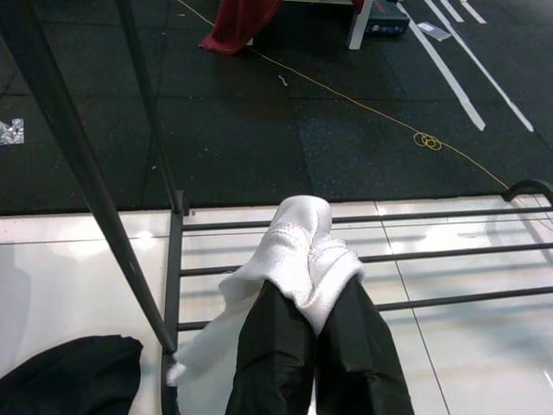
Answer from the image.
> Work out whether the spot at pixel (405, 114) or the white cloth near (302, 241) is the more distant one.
The spot at pixel (405, 114).
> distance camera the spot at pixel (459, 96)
Around 133 cm.
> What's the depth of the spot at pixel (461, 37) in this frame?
Around 160 cm.
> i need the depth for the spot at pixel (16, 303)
Around 73 cm.
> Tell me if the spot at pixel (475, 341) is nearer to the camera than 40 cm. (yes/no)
No.
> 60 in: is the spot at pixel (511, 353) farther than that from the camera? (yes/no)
No.
